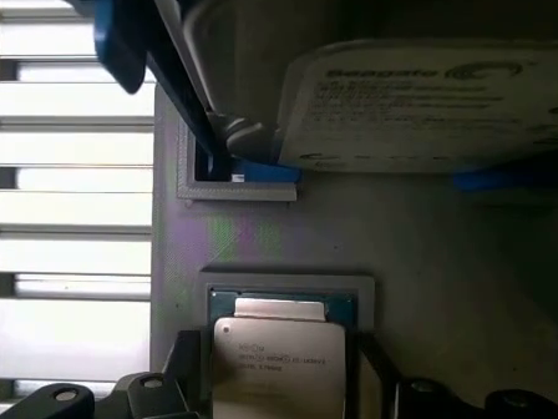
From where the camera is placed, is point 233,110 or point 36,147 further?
point 36,147

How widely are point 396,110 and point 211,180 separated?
2.87 inches

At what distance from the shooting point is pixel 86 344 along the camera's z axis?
0.176m

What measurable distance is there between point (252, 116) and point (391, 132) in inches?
1.12

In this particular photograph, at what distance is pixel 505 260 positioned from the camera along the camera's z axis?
172mm

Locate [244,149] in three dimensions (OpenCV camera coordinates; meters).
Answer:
(-0.008, -0.014, 0.115)

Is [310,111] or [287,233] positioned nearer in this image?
[310,111]

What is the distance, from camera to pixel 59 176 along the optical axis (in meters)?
0.176

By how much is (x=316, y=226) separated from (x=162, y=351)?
6.8 centimetres

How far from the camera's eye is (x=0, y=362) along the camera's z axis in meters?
0.175

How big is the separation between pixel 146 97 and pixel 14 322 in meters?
0.098

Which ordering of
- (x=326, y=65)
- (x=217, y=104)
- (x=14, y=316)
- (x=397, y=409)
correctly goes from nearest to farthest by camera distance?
(x=326, y=65)
(x=217, y=104)
(x=397, y=409)
(x=14, y=316)

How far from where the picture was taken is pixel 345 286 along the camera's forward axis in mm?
161

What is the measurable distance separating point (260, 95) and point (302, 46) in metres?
0.019

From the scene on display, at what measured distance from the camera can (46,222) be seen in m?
0.176

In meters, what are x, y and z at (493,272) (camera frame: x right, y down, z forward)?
(0.072, 0.021, 0.172)

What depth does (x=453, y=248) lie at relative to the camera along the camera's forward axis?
17.1cm

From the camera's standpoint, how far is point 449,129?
0.093m

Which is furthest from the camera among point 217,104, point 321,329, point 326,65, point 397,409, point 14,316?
point 14,316

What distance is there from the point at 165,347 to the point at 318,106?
0.391ft

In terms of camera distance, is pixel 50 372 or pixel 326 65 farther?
pixel 50 372

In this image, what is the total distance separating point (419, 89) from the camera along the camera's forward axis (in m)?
0.067

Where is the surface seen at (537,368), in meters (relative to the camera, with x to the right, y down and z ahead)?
(0.087, 0.054, 0.173)
